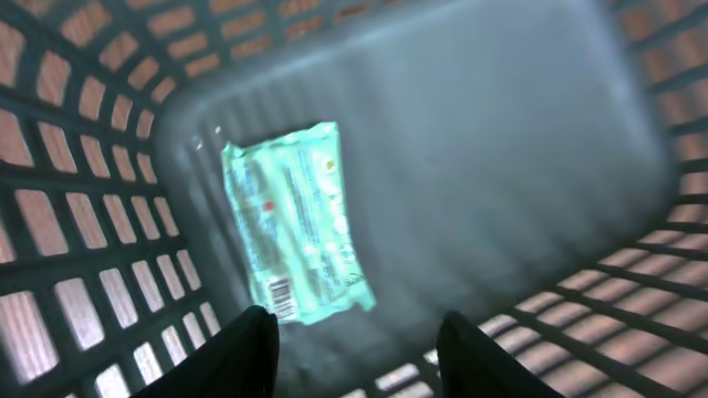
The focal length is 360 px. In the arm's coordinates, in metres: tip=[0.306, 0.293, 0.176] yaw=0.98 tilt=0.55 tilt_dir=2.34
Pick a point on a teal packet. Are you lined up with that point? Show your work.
Teal packet: pixel (308, 283)
Where the gripper would land: (325, 268)
Error right in the image ≈ -0.011 m
Error up in the image ≈ -0.009 m
Image right, in the arm's axes = (cos(yaw), sin(yaw)) = (cos(0.98), sin(0.98)) = (0.557, 0.830)
Image up, in the arm's axes = (-sin(yaw), cos(yaw)) = (-0.830, 0.557)
Move = error right × image right + error up × image up = -0.011 × (0.557, 0.830) + (-0.009) × (-0.830, 0.557) = (0.001, -0.014) m
Goal = tip + move = (0.306, 0.293) + (0.001, -0.014) = (0.307, 0.279) m
Distance to move = √(0.001² + (-0.014)²) = 0.014 m
Lined up (within 0.02 m)? 0.014 < 0.02, so yes
